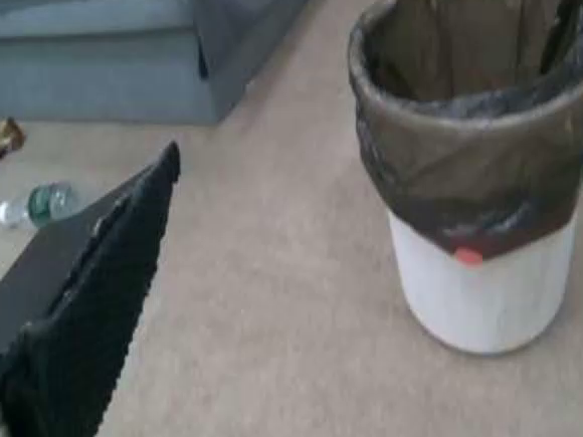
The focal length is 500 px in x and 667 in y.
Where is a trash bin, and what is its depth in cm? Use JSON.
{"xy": [487, 61], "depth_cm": 57.9}
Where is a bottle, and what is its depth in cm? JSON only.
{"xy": [51, 202], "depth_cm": 86.0}
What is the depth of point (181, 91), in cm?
101.3
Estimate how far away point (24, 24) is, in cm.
101.8
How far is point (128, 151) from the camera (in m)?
1.028
